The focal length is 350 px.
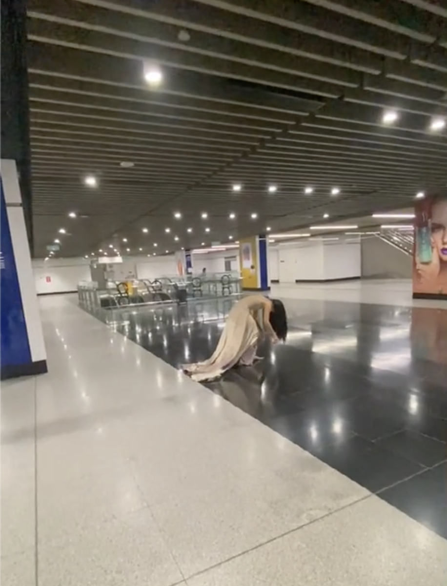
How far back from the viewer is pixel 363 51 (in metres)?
3.39

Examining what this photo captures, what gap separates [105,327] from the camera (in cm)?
990

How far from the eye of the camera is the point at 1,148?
4910mm

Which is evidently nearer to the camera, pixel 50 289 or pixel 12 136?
pixel 12 136

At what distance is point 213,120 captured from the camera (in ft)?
14.9

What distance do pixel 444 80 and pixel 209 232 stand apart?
1455cm

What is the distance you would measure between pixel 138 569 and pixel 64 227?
13260 millimetres

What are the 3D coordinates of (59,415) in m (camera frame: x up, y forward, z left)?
(-1.29, 3.71, 1.72)

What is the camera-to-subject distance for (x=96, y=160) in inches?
229

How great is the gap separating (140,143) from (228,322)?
9.63ft

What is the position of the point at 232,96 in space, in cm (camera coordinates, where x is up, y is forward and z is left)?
(217, 389, -9)

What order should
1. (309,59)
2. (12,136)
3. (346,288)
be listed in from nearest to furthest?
(309,59) < (12,136) < (346,288)

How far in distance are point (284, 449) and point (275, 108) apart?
376cm

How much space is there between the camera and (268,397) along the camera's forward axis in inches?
154

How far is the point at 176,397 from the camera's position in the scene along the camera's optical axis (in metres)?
4.04

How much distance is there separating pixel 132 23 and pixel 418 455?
3933 millimetres

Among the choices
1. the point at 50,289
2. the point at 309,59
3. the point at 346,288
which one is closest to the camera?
the point at 309,59

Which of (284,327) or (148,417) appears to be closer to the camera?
(148,417)

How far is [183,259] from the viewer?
29844mm

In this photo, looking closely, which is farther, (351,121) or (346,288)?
(346,288)

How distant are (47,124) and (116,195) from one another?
4066mm

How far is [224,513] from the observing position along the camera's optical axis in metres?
2.06

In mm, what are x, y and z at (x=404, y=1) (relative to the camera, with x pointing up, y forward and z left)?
(2266, 2744, -1405)
